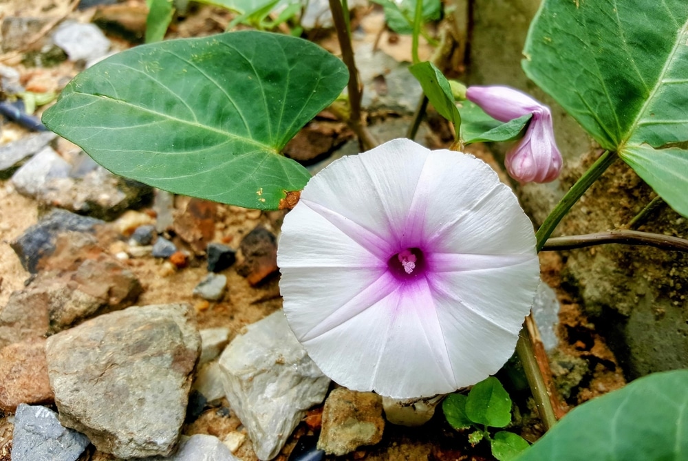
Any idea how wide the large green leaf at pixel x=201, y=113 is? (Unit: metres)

0.054m

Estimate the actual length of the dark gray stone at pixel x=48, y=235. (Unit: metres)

0.036m

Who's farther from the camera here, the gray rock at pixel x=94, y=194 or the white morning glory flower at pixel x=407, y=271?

the gray rock

